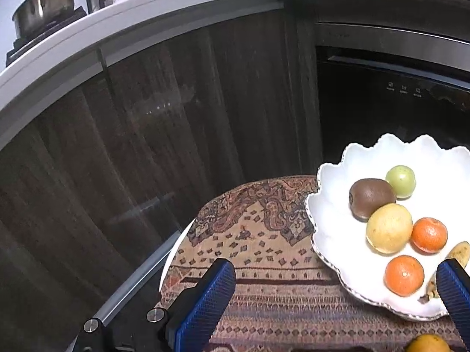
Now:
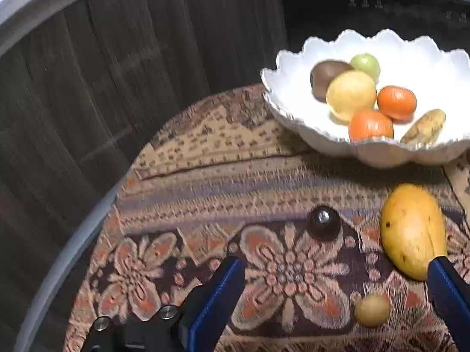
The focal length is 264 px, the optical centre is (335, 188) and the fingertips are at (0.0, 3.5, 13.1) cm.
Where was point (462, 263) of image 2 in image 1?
out of view
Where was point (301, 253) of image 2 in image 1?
out of view
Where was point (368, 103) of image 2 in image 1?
[405, 242]
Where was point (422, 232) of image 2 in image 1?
out of view
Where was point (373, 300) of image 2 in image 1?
out of view
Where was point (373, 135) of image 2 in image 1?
[405, 286]
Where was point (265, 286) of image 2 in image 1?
out of view
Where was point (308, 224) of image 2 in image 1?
out of view
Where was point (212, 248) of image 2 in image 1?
out of view
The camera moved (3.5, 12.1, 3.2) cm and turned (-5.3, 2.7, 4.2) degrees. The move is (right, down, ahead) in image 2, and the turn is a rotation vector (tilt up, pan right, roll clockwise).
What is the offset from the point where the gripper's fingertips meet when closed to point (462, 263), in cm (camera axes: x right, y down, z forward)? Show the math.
In image 1: out of view, so can't triangulate
Depth by eye ~ 18.1 cm
Right of the camera ~ 9.8 cm
Down from the camera ~ 5.8 cm
Offset = (right, down, depth) - fingertips = (9.8, 5.8, 18.1) - (0.0, 3.5, 13.1) = (9.8, 2.3, 5.0) cm
If I closed now, would that point be between the fingertips? no
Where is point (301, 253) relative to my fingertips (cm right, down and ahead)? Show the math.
In image 1: out of view, so can't triangulate
Depth by eye ~ 20.1 cm
Right of the camera ~ -2.7 cm
Down from the camera ~ 5.1 cm
Offset = (right, down, depth) - fingertips = (-2.7, 5.1, 20.1) - (0.0, 3.5, 13.1) = (-2.7, 1.6, 7.0) cm
If I closed now, would that point be between the fingertips? no
